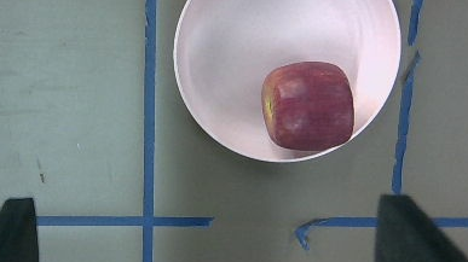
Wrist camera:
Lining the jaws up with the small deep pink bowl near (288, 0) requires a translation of 90 mm right and 32 mm up.
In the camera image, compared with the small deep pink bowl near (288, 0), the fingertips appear lower.
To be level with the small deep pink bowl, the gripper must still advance 356 mm.
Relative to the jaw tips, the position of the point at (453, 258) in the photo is lower.
